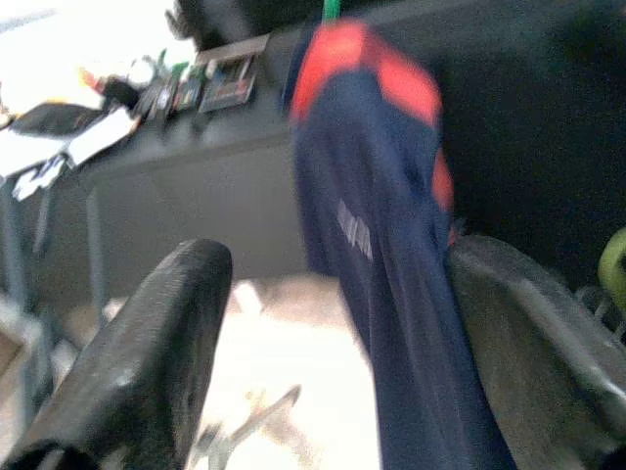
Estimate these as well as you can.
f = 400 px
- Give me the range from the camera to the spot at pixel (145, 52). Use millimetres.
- About 963 mm.
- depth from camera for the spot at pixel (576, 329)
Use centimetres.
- Its depth is about 6.2 cm.
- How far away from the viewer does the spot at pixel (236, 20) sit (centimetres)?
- It's roughly 80.6 cm from the lens.
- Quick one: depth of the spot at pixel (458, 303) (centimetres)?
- I'd say 8.9 cm.
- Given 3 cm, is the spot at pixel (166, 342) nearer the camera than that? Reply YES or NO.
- NO
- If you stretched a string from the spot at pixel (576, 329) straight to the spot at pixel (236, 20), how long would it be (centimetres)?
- That's roughly 89.6 cm.
